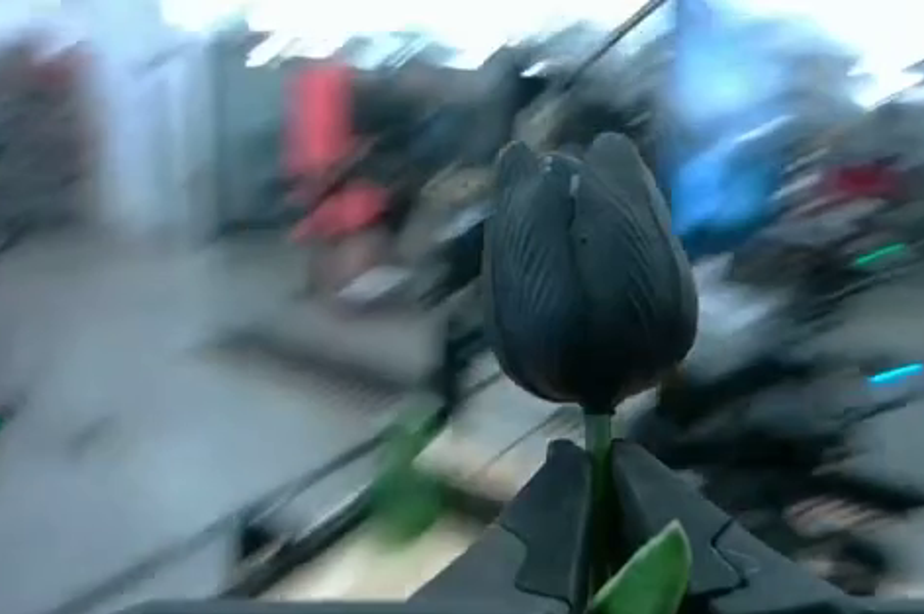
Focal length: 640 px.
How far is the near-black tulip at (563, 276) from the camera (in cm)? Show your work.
Real size ≈ 3.4 cm
Endpoints: (483, 296), (681, 249)
Apparent size = √((681 - 483)² + (296 - 249)²) = 204 px
Depth = focal length × real size / apparent size = 640 × 3.4 / 204 = 10.7 cm
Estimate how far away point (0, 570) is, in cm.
171.2
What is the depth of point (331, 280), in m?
4.579
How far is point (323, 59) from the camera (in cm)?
406.1
